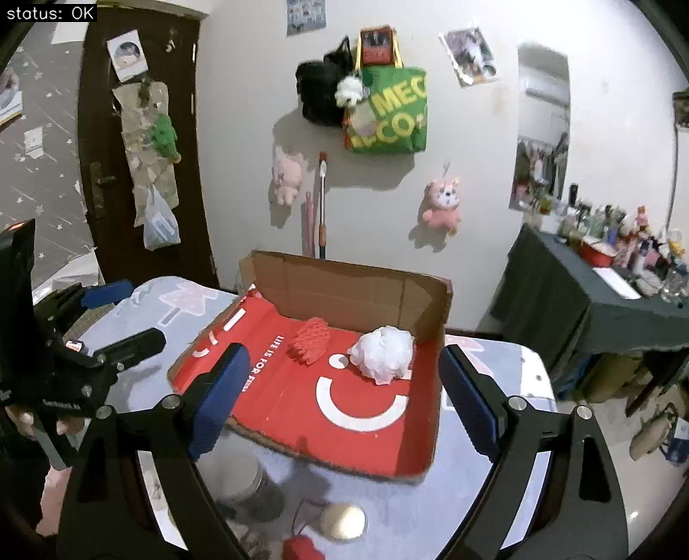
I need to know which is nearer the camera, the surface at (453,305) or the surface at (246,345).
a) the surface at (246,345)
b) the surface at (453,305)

a)

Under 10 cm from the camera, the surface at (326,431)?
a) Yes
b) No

b)

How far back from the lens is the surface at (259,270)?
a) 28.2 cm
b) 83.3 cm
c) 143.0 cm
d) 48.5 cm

d)

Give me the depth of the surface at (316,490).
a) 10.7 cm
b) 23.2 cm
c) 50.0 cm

b)

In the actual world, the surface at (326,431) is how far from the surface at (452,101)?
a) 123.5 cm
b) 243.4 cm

a)

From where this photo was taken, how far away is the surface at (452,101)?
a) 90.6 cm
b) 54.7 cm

a)

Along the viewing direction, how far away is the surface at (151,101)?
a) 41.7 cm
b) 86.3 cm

b)

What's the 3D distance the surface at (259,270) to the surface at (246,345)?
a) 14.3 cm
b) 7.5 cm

a)

